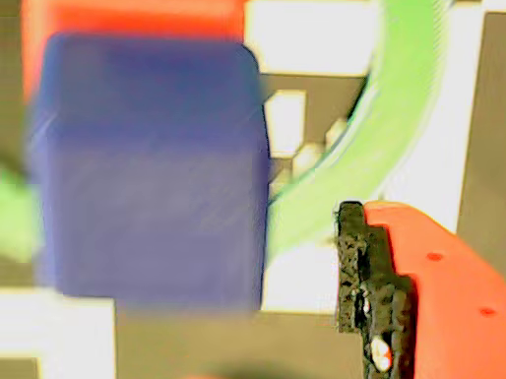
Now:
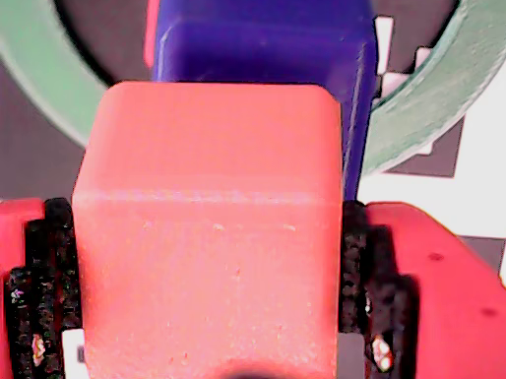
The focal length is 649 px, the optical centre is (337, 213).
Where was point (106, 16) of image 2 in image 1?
out of view
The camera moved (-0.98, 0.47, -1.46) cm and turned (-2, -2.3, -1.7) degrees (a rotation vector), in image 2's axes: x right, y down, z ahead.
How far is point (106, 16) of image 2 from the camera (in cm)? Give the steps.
In image 1: out of view, so can't triangulate
Depth by eye ≈ 11.9 cm
